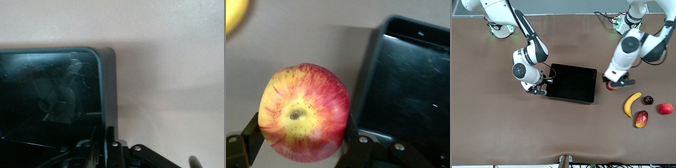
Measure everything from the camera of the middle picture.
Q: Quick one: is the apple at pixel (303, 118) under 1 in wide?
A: nope
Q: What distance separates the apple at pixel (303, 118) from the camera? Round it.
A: about 5 in
